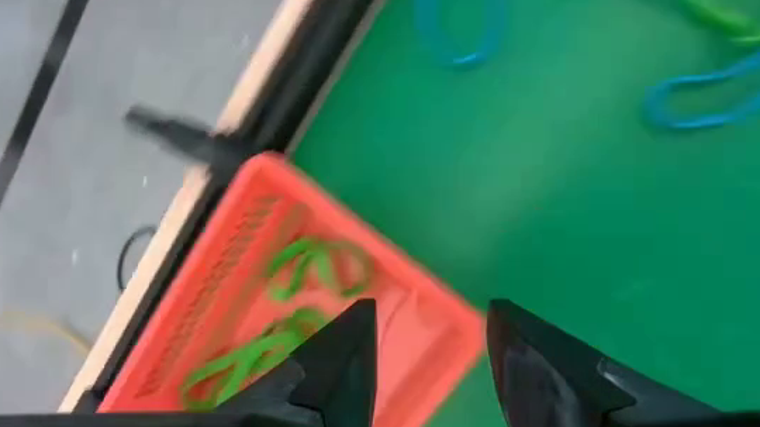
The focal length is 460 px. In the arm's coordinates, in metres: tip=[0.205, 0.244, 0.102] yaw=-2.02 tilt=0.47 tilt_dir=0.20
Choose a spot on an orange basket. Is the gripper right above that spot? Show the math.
Orange basket: at (287, 323)
Where the gripper would land: (460, 301)
Offset right in the image ≈ -0.095 m
Offset up in the image ≈ -0.019 m
Image right, in the arm's axes = (cos(yaw), sin(yaw)) = (cos(-2.02), sin(-2.02)) = (-0.434, -0.901)
Image up, in the arm's axes = (-sin(yaw), cos(yaw)) = (0.901, -0.434)
Move = offset right * image right + offset up * image up = -0.095 * (-0.434, -0.901) + (-0.019) * (0.901, -0.434) = (0.024, 0.094) m
Goal = tip + move = (0.205, 0.244) + (0.024, 0.094) = (0.229, 0.338) m
Distance to move = sqrt(0.024^2 + 0.094^2) = 0.097 m
Lined up (within 0.02 m)? 0.097 >= 0.02, so no
